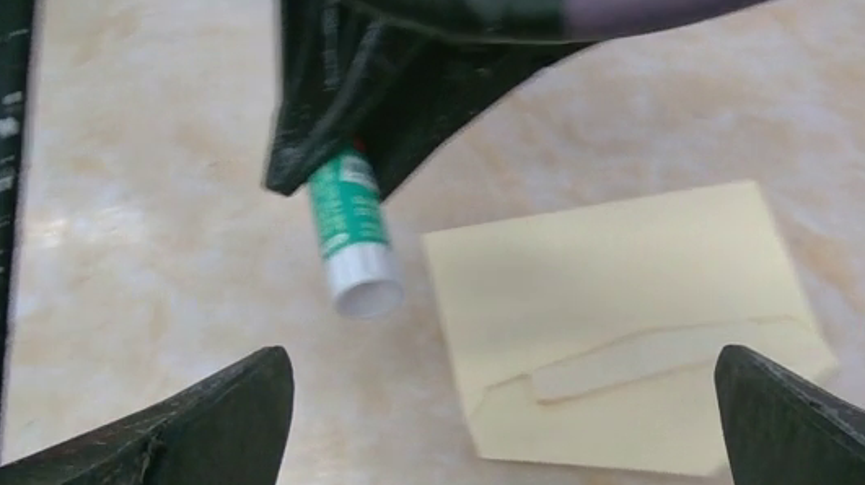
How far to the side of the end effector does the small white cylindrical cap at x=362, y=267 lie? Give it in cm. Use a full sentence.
The horizontal offset in the image from the tool tip to the small white cylindrical cap at x=362, y=267 is 3.8 centimeters to the left.
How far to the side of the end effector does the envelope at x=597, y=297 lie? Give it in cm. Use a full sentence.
The horizontal offset in the image from the tool tip to the envelope at x=597, y=297 is 4.6 centimeters to the right.
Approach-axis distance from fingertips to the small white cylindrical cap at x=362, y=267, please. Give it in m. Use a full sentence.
Moving straight along its axis, the tool tip reaches the level of the small white cylindrical cap at x=362, y=267 after 0.037 meters.
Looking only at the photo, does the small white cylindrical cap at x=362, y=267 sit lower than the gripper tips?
No.
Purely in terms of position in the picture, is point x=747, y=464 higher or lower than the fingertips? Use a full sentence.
Point x=747, y=464 is lower in the picture.
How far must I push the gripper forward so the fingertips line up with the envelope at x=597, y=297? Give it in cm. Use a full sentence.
Counting only the direction the gripper points, the envelope at x=597, y=297 is ahead of the jaw tips by 16.6 centimeters.
